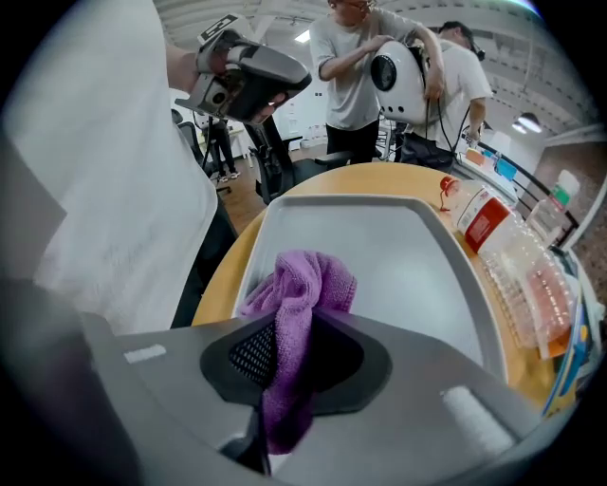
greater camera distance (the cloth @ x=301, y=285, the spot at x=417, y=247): the spot at x=417, y=247
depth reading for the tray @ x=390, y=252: 15.9 centimetres
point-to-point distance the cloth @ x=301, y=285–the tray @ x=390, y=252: 12.4 centimetres
